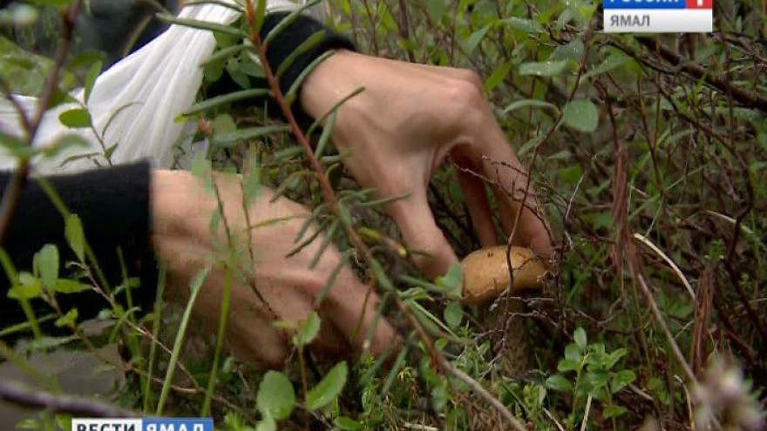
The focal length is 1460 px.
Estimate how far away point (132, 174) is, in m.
0.786
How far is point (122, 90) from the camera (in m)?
0.951
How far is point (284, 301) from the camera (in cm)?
77.4
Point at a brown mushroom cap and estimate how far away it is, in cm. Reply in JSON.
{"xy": [497, 272], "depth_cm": 82.2}
